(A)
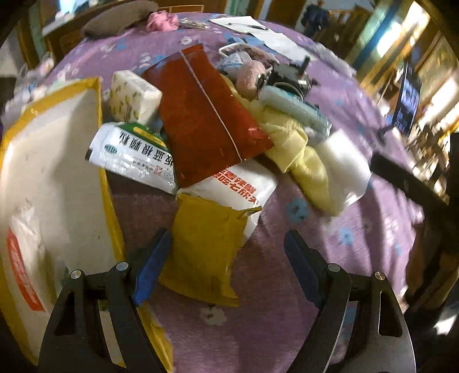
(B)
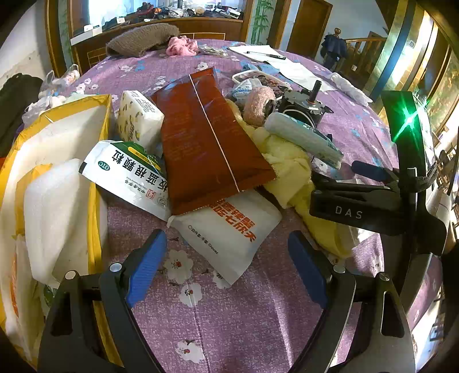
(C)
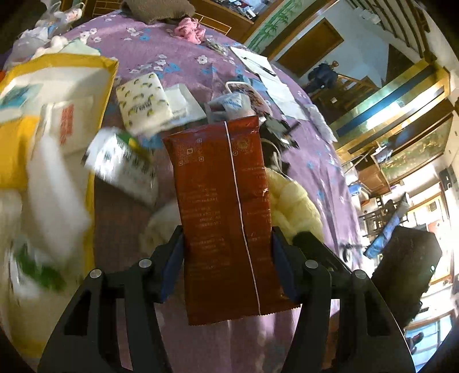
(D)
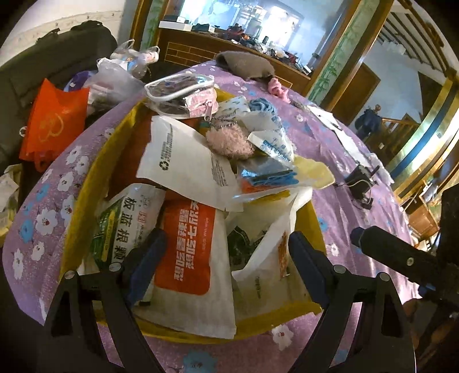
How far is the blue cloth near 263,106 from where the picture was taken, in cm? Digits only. 20.7
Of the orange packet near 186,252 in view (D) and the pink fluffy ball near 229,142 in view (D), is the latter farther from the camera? yes
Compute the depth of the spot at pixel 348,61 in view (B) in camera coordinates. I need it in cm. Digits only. 200.2
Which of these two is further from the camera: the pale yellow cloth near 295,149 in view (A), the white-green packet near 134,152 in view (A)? pale yellow cloth
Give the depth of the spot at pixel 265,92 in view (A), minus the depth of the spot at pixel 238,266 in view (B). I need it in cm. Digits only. 2.0
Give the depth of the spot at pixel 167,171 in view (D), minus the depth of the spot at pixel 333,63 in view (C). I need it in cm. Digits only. -198.4
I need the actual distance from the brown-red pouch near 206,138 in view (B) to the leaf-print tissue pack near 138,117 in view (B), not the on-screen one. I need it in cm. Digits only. 6.5
